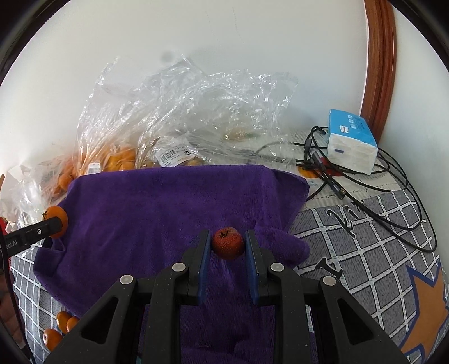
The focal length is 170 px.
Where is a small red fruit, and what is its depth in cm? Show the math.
Pixel: (228, 244)
Edge pixels: (222, 228), (232, 259)
Size in pixels = sqrt((232 - 222)**2 + (259 - 228)**2) = 33 px
True size ~ 2.2 cm
Distance = focal length * true size / size in pixels = 170 * 2.2 / 33 = 11.3 cm
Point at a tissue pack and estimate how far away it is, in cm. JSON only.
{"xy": [353, 147], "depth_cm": 21.1}
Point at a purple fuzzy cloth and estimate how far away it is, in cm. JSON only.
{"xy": [133, 223], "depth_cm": 19.9}
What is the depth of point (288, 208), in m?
0.19
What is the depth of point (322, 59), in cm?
24.0
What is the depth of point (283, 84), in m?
0.23
